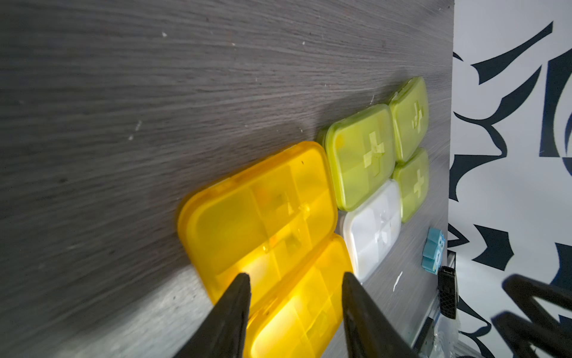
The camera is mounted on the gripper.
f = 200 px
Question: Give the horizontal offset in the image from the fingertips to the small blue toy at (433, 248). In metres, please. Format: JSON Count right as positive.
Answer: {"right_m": 0.260}

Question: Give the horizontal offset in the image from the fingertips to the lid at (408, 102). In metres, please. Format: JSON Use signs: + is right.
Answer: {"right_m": 0.128}

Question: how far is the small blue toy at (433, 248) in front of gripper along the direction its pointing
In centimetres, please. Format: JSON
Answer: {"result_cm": 20.3}

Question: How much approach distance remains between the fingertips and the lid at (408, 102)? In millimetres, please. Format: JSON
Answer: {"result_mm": 164}

